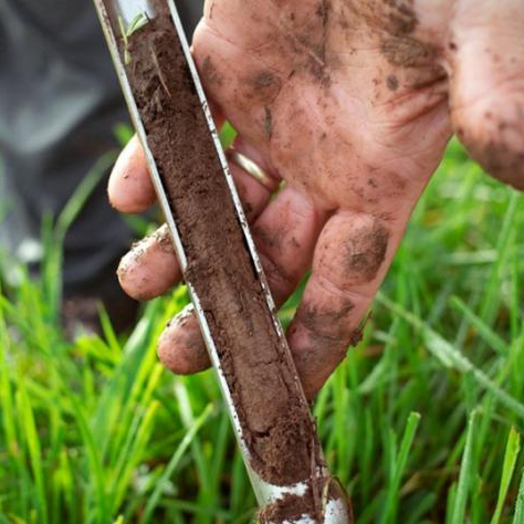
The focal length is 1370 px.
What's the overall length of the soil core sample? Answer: 150 mm
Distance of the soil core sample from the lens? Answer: 399 mm
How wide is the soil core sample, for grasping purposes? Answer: 19 mm
